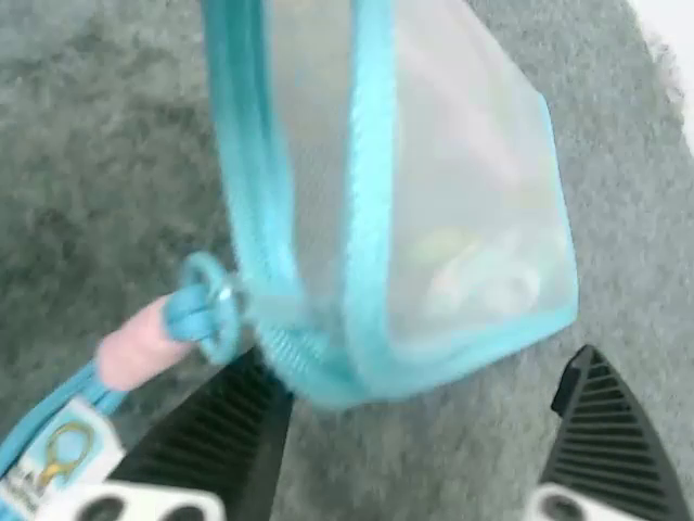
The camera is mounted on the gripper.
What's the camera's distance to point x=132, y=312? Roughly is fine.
approximately 17 centimetres
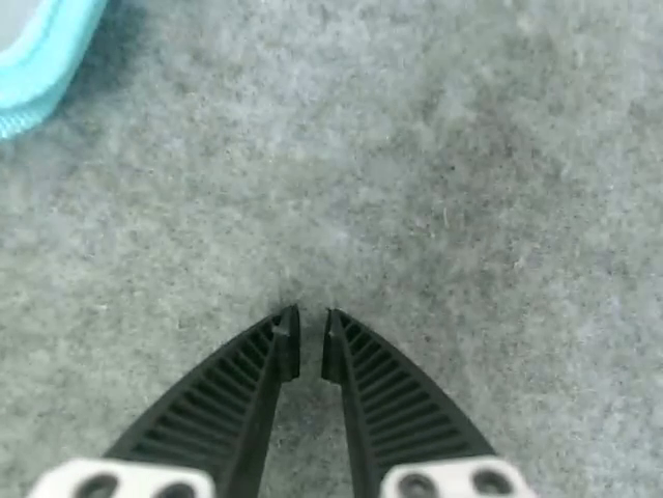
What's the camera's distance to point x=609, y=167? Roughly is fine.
approximately 15 centimetres
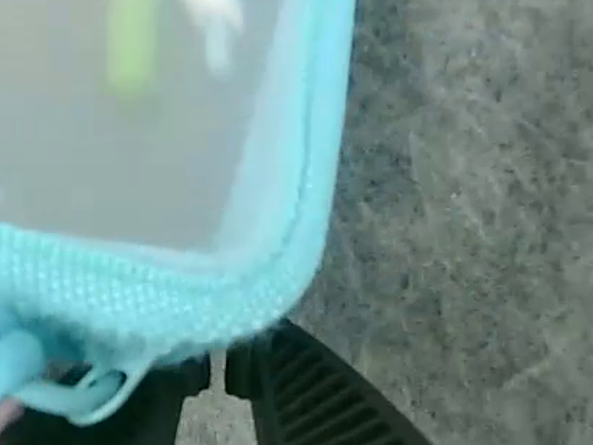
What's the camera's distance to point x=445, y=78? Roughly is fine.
approximately 20 centimetres
